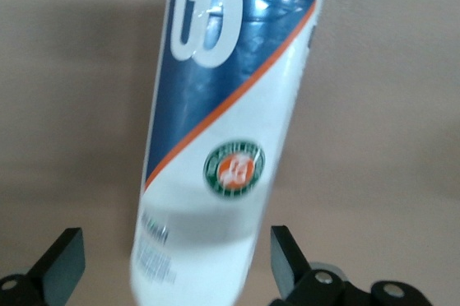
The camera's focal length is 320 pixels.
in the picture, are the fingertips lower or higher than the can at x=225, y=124 lower
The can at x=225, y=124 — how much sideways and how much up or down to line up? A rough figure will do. right 1 inch, then up 2 inches
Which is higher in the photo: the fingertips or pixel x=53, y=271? the fingertips
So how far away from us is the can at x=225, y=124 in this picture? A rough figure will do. 5 inches
